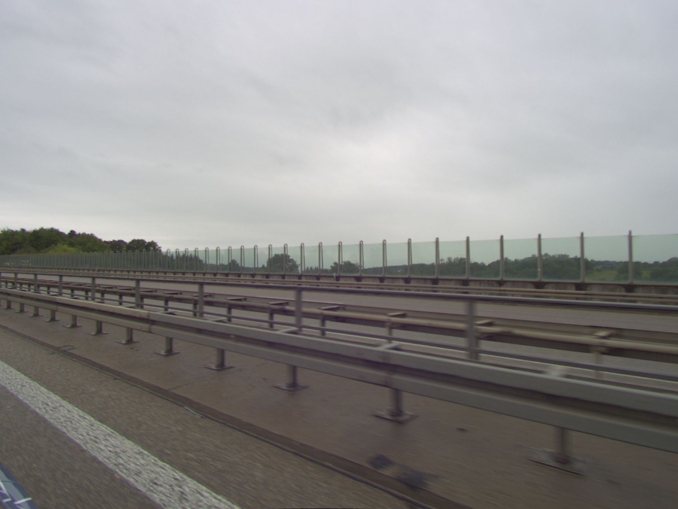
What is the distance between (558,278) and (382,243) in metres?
11.0

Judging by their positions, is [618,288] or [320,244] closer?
[618,288]

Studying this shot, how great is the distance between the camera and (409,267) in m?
28.2

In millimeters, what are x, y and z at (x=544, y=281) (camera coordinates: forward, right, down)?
(22964, 10949, 1386)

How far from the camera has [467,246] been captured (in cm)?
2571

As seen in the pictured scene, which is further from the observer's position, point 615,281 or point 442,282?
point 442,282

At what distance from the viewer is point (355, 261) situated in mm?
31064

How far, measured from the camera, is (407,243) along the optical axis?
28.3 metres

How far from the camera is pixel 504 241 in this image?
2436cm

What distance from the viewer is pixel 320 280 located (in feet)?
108

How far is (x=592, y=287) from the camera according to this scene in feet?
70.3

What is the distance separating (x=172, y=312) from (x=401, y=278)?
1800 cm

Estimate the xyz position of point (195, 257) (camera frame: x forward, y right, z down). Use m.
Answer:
(44.72, -15.39, 0.33)

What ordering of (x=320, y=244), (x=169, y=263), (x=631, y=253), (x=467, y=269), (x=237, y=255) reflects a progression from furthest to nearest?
(x=169, y=263) > (x=237, y=255) > (x=320, y=244) > (x=467, y=269) > (x=631, y=253)

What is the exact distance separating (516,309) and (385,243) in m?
12.0

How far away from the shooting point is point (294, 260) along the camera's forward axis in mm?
34925

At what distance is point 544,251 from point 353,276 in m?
12.9

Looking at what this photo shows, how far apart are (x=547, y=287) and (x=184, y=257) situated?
36413 mm

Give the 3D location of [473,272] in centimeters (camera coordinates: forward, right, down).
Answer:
(2556, 798, 104)

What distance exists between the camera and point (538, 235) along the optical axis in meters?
23.1

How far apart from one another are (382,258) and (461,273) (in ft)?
18.8

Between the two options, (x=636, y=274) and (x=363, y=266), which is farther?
(x=363, y=266)

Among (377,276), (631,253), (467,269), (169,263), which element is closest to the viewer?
(631,253)
